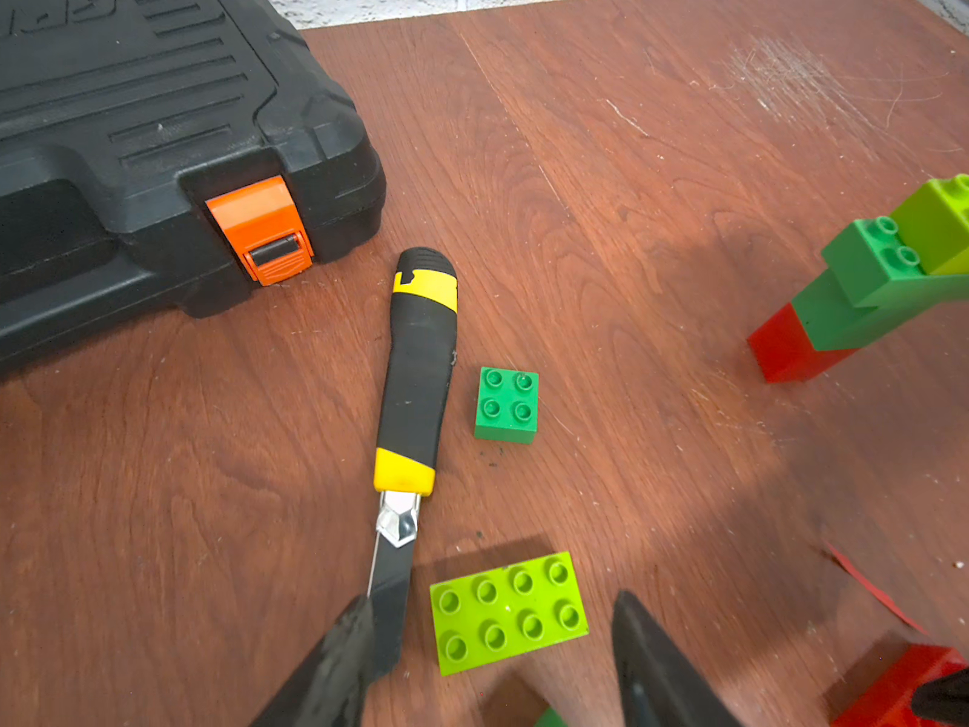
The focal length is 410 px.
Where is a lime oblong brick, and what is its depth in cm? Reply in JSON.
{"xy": [507, 612], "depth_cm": 17.0}
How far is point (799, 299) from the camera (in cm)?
22.6
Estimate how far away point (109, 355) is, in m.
0.222
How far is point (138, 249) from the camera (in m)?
0.180
